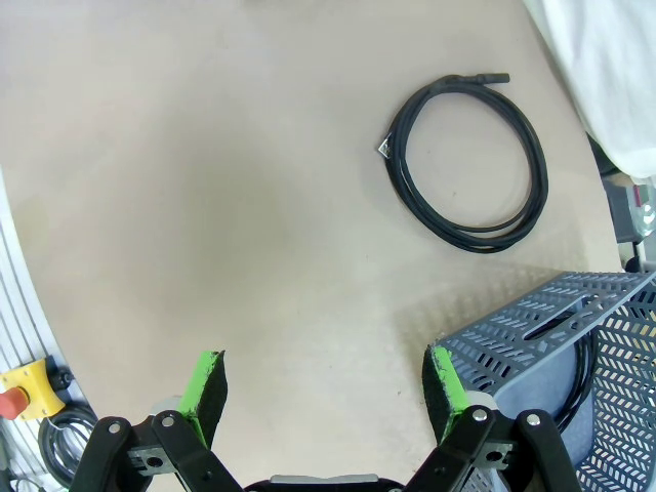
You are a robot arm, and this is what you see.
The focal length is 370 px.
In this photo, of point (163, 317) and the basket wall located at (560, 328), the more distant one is point (163, 317).
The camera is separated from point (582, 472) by 34 cm.
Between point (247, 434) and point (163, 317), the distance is 13 cm.
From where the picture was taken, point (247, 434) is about 30 cm away.
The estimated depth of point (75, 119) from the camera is 26 cm.
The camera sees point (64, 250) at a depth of 27 cm.
